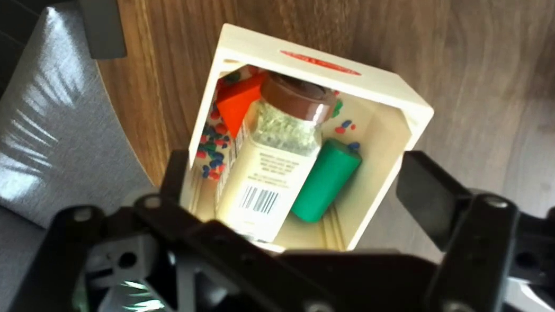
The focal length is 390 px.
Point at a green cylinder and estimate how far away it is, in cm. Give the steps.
Location: (326, 179)
Edge pixels: (307, 222), (346, 145)
Apparent size = sqrt((346 - 307)^2 + (222 - 145)^2) = 86 px
Real size: about 6.5 cm
Depth = focal length * real size / apparent size = 390 * 6.5 / 86 = 29.5 cm
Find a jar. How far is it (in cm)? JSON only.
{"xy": [270, 164], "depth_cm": 22.9}
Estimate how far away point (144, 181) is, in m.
1.122
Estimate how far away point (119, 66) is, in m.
0.292
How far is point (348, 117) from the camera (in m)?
0.296
